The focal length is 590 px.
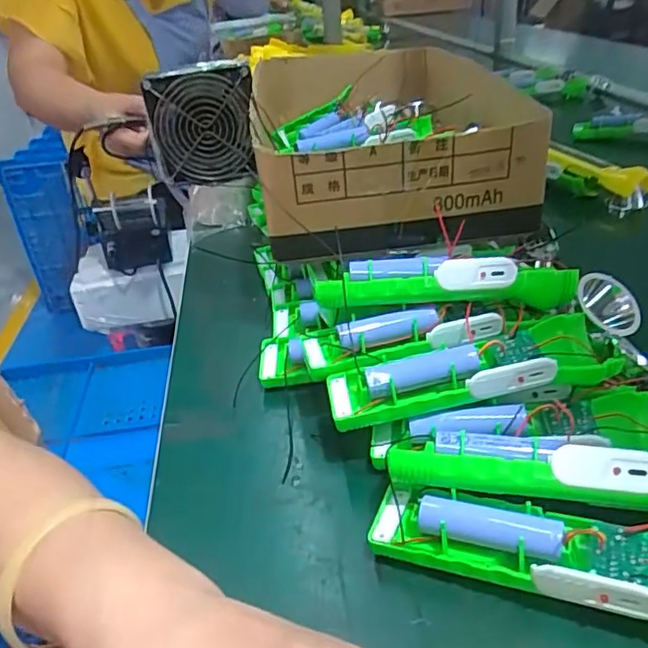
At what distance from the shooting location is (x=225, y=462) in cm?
37.3

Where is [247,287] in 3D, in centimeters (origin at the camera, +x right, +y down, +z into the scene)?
(-7.5, -3.6, 58.4)

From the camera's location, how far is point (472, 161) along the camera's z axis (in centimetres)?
41.2

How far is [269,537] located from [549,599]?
14.3 centimetres

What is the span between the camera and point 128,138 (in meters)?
0.810

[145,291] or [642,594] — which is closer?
[642,594]

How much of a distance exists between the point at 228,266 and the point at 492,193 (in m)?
0.293

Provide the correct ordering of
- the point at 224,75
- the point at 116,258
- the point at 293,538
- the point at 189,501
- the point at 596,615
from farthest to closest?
the point at 116,258 > the point at 224,75 > the point at 189,501 > the point at 293,538 > the point at 596,615

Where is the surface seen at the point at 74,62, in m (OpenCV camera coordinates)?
(-0.470, -0.492, 1.111)

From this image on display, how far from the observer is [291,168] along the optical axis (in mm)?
410

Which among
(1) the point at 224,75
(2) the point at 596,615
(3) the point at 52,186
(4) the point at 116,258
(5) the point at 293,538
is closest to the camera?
(2) the point at 596,615

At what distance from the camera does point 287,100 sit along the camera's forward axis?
2.754 feet

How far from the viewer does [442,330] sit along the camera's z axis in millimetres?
373

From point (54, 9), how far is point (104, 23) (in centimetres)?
16.9

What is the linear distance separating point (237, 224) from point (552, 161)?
1.250ft

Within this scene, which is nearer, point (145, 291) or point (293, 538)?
point (293, 538)

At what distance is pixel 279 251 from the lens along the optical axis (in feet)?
1.486

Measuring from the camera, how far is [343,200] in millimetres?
424

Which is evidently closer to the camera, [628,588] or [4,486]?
[628,588]

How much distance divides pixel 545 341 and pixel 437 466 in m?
0.111

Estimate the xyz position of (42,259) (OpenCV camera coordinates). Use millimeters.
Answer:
(-1046, -239, 2190)

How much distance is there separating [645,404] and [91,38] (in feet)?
4.183

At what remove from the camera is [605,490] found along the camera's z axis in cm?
27.7
